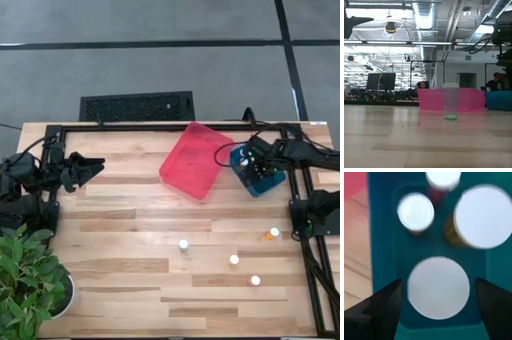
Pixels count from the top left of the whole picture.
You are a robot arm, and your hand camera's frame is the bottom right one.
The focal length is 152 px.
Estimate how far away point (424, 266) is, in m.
0.112
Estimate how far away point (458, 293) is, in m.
0.109
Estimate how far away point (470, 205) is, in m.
0.113
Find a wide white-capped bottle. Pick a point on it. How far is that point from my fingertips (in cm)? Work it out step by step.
Where the fingertips would meet: pixel (435, 282), depth ≈ 10.9 cm
Wide white-capped bottle: pixel (438, 286), depth ≈ 10.9 cm
Forward = object depth - fingertip depth = 10.9 - 10.9 = 0.0 cm
Right of the fingertips ≈ 0.2 cm
Down from the fingertips ≈ 0.3 cm
Distance = √(forward² + right² + down²) = √(0.0² + 0.2² + 0.3²) = 0.4 cm
